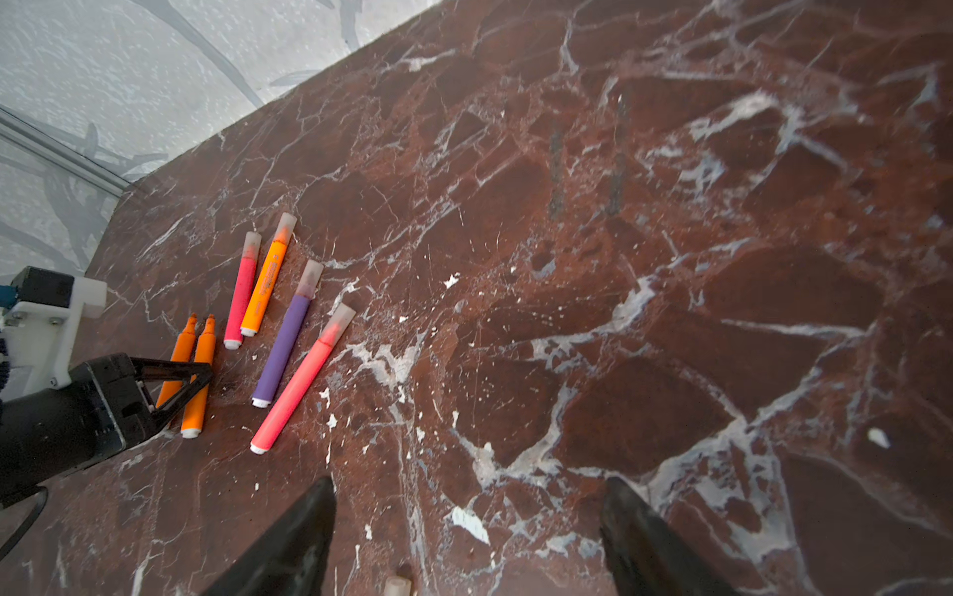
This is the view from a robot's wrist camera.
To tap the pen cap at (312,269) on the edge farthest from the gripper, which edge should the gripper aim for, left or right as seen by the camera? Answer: left
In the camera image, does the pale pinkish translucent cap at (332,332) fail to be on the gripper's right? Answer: yes
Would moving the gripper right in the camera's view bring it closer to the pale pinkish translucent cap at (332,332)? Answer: no
